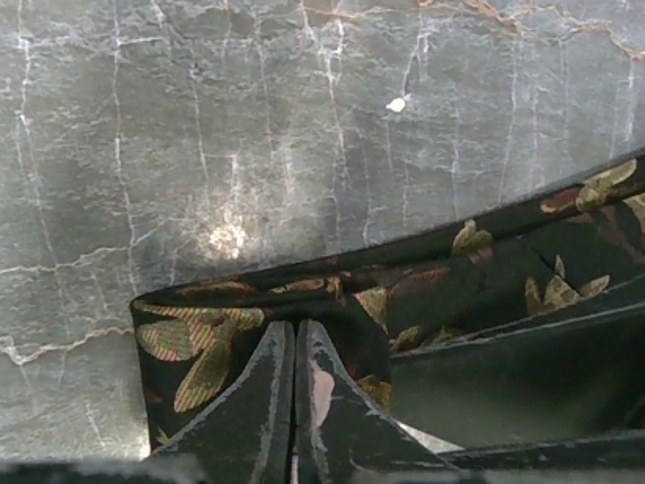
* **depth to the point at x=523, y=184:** 7.7 inches
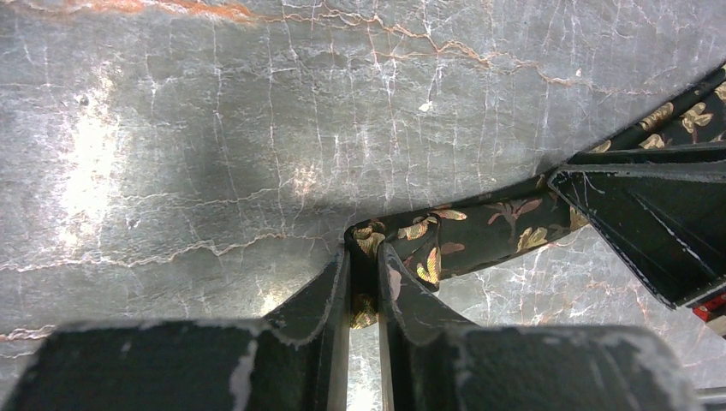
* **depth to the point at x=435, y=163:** 7.1 inches
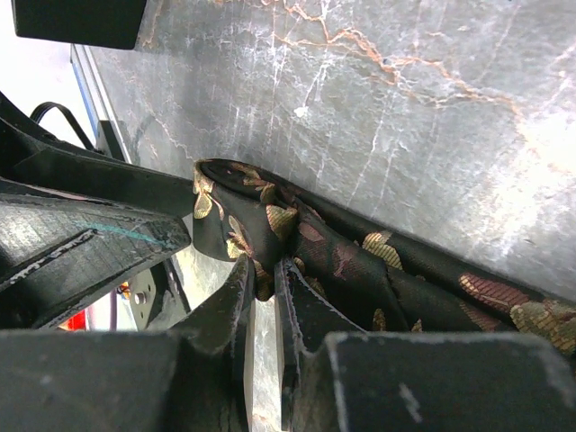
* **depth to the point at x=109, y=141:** 13.9 inches
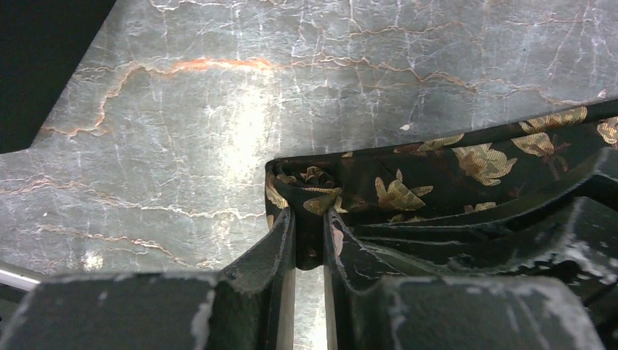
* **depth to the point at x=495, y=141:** 6.6 inches
